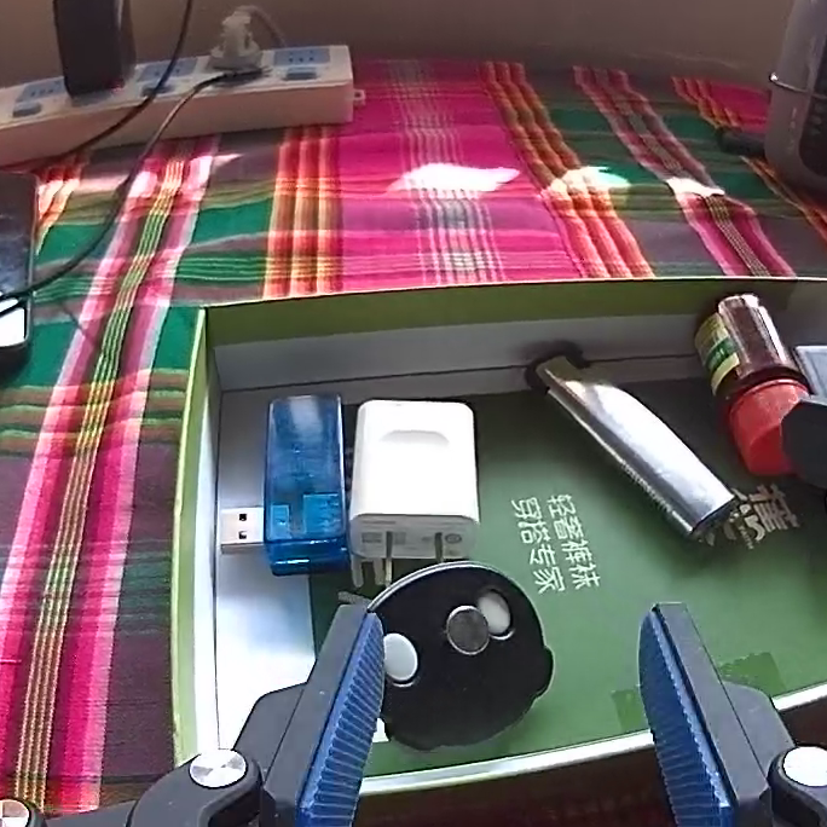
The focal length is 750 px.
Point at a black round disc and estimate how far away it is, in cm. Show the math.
Location: (467, 670)
Edges: (451, 562), (475, 743)
Size in pixels = √((475 − 451)² + (743 − 562)²) = 183 px
Actual size ≈ 4.1 cm
Depth = focal length × actual size / size in pixels = 750 × 4.1 / 183 = 16.8 cm
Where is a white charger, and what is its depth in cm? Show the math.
Location: (415, 476)
Edges: (350, 481), (478, 481)
Size in pixels = 478 − 350 = 128 px
Actual size ≈ 3.3 cm
Depth = focal length × actual size / size in pixels = 750 × 3.3 / 128 = 19.3 cm
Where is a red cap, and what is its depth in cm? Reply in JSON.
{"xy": [761, 429], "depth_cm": 21.2}
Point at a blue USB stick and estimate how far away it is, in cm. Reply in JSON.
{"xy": [306, 483], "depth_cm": 18.8}
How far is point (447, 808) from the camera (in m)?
0.133
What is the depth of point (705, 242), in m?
0.333
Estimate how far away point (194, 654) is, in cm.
14.4
